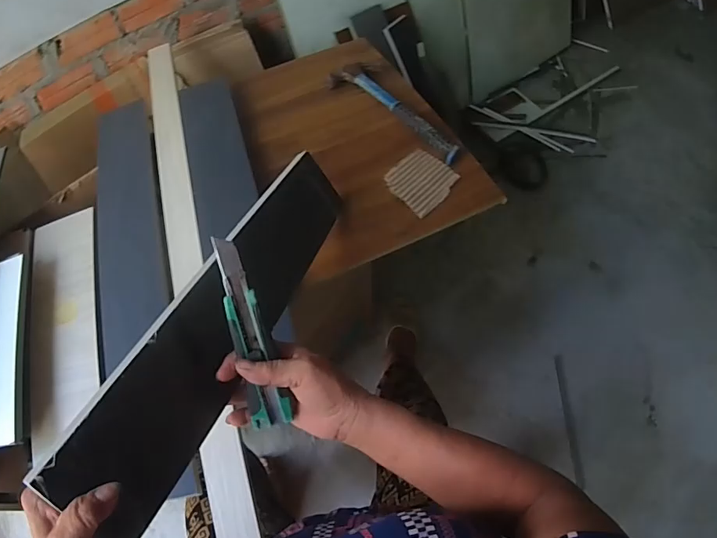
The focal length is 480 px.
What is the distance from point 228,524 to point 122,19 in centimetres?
108.8

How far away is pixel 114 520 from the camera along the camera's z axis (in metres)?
0.272

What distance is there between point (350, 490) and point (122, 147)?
0.892 meters

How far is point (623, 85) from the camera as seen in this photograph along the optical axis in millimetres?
1910

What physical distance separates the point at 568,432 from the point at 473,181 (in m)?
0.783

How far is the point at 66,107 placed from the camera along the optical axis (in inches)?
39.36

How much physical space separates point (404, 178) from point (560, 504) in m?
0.508

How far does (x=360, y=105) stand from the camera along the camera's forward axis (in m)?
0.802

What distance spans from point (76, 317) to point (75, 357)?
0.213 feet

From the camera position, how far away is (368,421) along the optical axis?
0.389 meters

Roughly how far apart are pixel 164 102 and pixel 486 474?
800mm

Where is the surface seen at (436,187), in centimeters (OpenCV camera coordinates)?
(11.9, -11.8, 70.7)

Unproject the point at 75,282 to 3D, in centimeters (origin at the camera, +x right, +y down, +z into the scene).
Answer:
(-42.1, 2.4, 63.4)

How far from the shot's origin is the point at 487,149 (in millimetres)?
1566

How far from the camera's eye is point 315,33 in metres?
1.077

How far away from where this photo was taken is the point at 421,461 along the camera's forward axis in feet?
1.267

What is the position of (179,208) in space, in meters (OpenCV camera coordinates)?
(-0.265, -0.090, 0.681)

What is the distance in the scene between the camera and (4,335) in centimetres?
52.9
